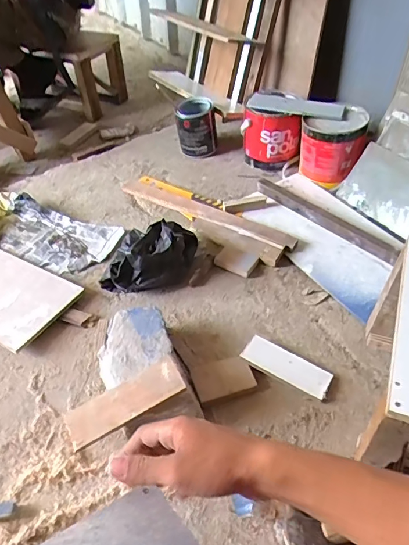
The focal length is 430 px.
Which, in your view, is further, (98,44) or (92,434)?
(98,44)

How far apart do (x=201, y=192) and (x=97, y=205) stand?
0.853 ft

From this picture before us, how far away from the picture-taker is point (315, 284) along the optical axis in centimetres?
86.0

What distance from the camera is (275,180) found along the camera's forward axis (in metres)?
1.08

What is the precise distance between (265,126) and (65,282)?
596mm

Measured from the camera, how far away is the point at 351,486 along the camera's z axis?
30.2 centimetres

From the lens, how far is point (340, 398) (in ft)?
2.27

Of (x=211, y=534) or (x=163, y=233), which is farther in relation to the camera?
(x=163, y=233)

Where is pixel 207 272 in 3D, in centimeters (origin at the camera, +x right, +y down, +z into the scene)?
(0.7, -0.1, 88.3)

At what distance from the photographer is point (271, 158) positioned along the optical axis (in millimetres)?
1101

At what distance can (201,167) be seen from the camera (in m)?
1.15

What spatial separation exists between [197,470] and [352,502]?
112 mm

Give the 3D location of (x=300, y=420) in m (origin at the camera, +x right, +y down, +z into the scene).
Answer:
(0.149, 0.232, 0.667)

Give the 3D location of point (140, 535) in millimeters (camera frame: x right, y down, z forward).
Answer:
(-48, 200, 324)

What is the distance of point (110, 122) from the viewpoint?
1403mm

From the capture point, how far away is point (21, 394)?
0.71 m

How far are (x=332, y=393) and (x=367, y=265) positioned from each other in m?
0.30

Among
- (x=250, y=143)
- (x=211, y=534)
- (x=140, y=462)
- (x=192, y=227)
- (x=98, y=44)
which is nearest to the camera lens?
(x=140, y=462)

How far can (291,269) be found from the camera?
2.924 ft

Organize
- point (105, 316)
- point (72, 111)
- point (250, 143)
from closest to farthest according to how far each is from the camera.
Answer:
point (105, 316)
point (250, 143)
point (72, 111)

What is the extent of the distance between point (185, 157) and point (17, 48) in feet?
1.98

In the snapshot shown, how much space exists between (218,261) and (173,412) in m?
0.37

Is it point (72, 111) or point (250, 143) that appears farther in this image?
point (72, 111)
